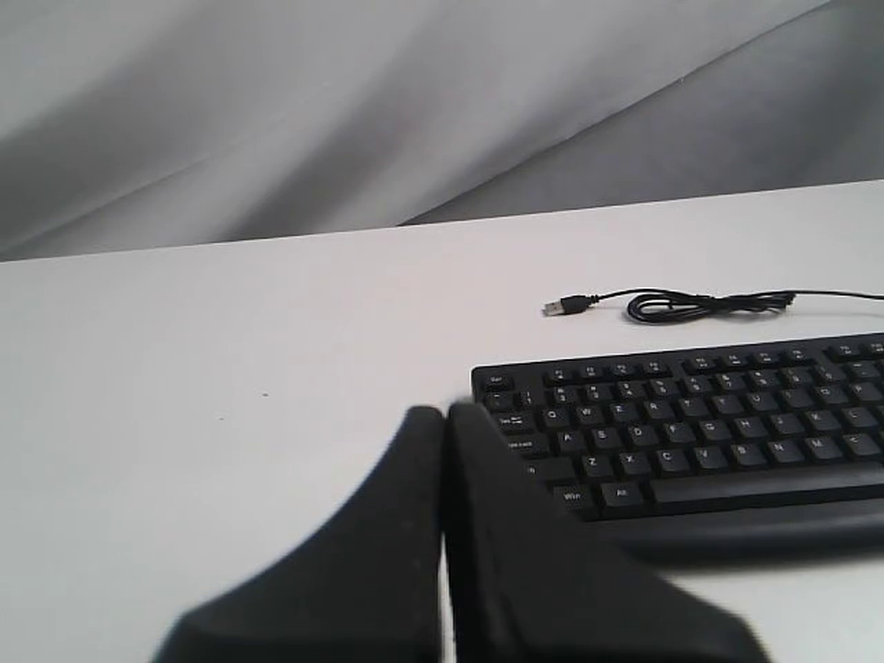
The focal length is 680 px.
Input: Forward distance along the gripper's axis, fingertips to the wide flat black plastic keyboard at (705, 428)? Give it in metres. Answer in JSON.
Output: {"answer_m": 0.220}
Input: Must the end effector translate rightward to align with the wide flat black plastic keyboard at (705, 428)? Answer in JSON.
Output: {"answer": true}
